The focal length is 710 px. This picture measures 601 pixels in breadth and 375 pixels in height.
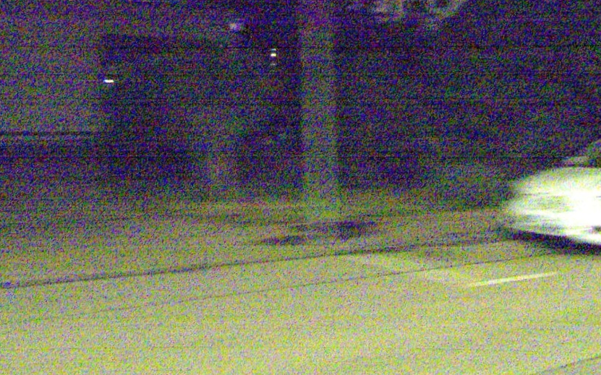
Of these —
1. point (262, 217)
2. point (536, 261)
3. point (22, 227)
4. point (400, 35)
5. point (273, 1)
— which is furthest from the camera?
point (273, 1)

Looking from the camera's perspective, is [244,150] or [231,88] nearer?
[231,88]

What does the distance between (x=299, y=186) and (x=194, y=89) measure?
2626 millimetres

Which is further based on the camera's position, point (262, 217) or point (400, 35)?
point (400, 35)

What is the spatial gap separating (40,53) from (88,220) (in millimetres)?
11122

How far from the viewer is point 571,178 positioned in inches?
346

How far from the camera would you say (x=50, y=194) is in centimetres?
1100

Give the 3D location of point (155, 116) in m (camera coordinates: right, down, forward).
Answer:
(-2.71, -1.27, 13.04)

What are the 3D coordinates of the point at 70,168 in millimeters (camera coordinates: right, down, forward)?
(-4431, -341, 13408)

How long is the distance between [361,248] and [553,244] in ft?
7.87

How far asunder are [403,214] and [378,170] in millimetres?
4104

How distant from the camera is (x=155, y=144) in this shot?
43.0 feet

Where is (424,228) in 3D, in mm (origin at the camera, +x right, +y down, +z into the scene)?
(1575, 492, 9332)

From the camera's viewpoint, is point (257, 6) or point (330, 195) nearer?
point (330, 195)

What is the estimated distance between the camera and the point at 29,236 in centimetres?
784

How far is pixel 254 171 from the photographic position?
13.7 metres

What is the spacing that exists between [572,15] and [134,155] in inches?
362

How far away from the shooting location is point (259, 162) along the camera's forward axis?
584 inches

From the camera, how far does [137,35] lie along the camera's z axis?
22216 mm

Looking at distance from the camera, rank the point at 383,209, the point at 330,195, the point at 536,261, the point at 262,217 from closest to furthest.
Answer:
the point at 536,261 → the point at 262,217 → the point at 383,209 → the point at 330,195

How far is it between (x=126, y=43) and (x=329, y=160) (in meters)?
7.77

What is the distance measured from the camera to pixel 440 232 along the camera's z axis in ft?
31.1

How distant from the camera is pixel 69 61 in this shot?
19.1 metres
